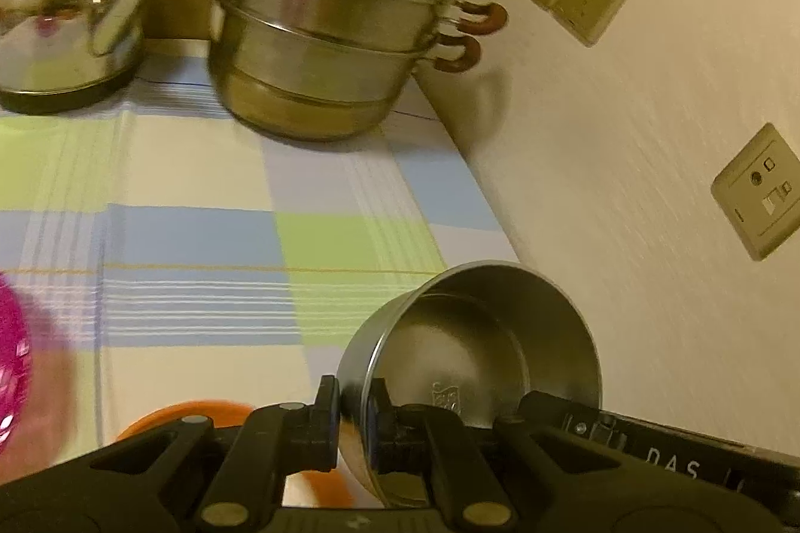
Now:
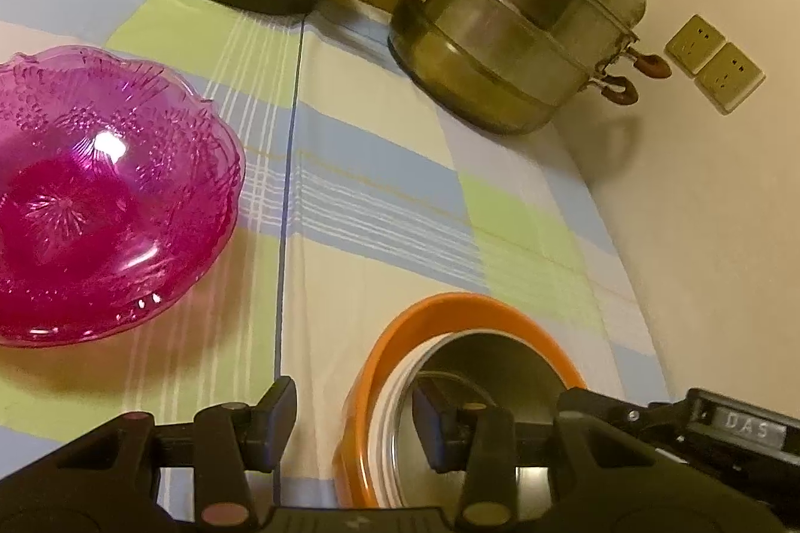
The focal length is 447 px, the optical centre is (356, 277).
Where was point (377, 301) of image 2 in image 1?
[179, 385]
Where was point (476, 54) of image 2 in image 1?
[283, 85]
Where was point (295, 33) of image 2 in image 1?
[112, 118]
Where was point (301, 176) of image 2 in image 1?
[105, 287]
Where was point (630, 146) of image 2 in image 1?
[498, 105]
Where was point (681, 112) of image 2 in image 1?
[543, 55]
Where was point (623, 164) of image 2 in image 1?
[494, 126]
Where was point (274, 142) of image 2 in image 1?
[87, 257]
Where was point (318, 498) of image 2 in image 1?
out of view
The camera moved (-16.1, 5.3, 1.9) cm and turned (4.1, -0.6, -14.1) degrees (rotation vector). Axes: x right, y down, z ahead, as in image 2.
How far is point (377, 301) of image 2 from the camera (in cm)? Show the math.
In image 1: (179, 385)
Lens distortion: too large to triangulate
Depth ≈ 28.6 cm
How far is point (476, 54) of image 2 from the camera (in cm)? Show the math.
In image 1: (283, 85)
Lens distortion: too large to triangulate
Depth ≈ 43.1 cm
